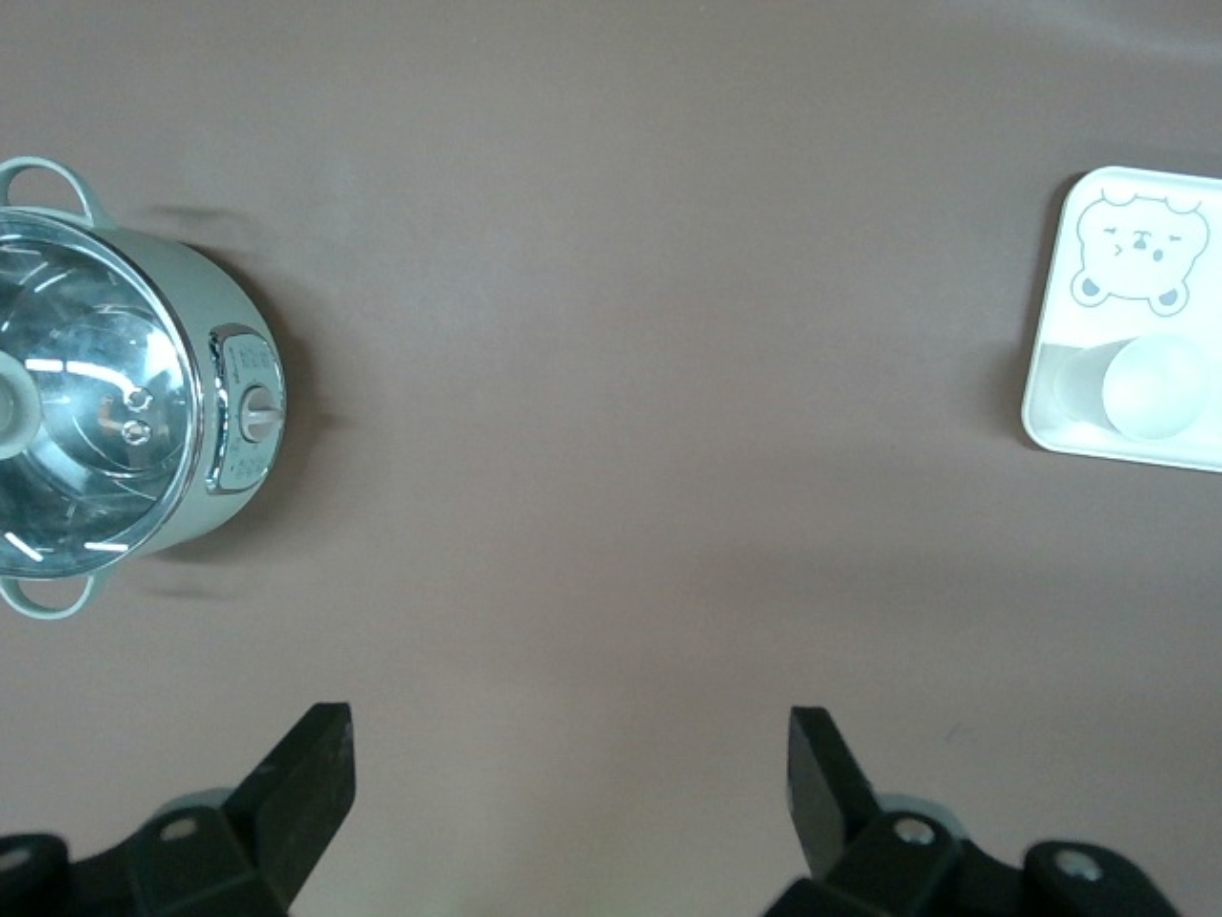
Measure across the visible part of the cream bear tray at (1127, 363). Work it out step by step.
Actual span ~ 22.1 cm
Edges: (1119, 457), (1153, 173)
Span in the image = sqrt((1153 - 1119)**2 + (457 - 173)**2) = 286 px
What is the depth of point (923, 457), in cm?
60.5
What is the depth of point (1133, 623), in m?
0.620
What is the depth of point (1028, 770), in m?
0.639
